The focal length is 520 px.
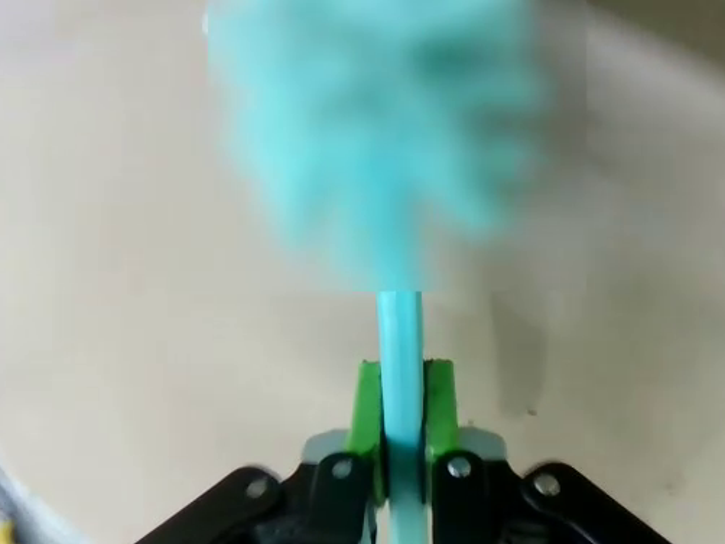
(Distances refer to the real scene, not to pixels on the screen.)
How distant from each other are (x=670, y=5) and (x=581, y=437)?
175 millimetres

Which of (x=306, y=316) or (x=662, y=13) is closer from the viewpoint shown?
(x=662, y=13)

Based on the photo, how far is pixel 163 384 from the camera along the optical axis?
264 mm

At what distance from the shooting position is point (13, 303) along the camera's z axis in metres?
0.30

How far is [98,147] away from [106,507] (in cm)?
25.1

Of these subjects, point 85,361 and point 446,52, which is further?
point 85,361

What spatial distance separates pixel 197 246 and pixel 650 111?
198 millimetres

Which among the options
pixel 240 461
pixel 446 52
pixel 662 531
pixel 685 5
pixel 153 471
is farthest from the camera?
pixel 153 471

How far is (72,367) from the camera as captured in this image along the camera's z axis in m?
0.29

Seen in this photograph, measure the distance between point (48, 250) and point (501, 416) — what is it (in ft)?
0.86

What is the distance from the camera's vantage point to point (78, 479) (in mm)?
324

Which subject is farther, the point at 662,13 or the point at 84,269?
the point at 84,269

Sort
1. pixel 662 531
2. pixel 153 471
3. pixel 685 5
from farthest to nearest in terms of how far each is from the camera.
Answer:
1. pixel 153 471
2. pixel 662 531
3. pixel 685 5

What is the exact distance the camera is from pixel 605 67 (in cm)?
16.1

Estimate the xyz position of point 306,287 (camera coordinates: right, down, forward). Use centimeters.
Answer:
(-2.4, 0.7, 22.0)

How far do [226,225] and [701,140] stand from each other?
19.6cm

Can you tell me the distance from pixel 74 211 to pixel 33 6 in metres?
0.13

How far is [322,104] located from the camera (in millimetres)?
106

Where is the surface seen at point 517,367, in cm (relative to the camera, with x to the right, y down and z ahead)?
(6.1, 3.8, 19.9)

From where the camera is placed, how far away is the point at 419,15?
9.8 cm

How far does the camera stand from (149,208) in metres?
0.24

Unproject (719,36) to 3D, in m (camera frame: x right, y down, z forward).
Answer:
(0.127, -0.085, 0.143)

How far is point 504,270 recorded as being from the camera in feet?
0.63
